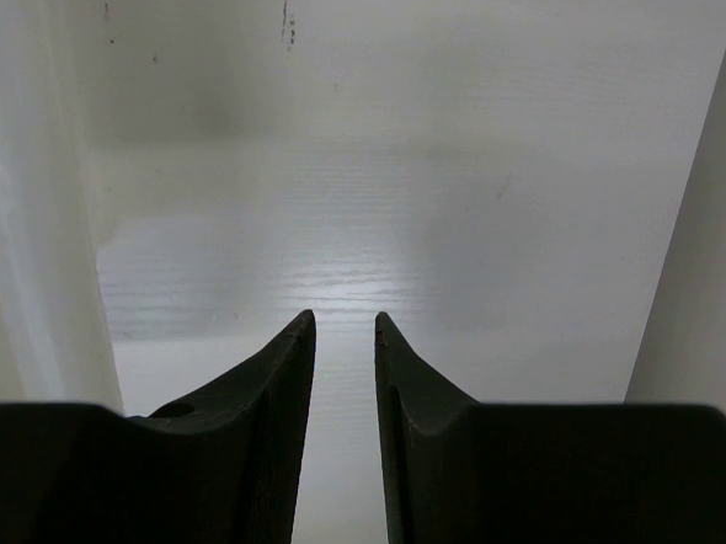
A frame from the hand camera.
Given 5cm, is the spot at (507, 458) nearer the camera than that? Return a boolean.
true
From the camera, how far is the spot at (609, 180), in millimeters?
264mm
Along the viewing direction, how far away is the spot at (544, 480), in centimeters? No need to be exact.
3cm
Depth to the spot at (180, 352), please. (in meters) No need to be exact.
0.25m
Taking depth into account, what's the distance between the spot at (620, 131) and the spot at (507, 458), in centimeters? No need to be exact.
27cm
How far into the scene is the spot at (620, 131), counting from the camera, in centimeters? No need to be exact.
25cm
